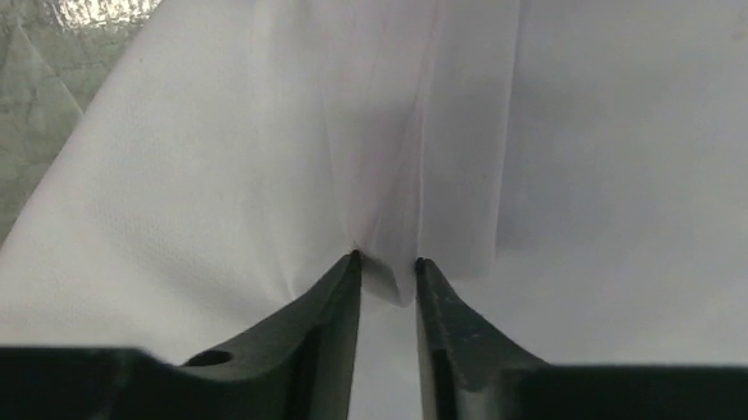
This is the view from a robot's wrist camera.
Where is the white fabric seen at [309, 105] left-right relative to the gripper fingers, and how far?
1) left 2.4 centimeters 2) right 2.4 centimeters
1
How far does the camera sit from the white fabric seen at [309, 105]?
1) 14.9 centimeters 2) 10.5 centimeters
1
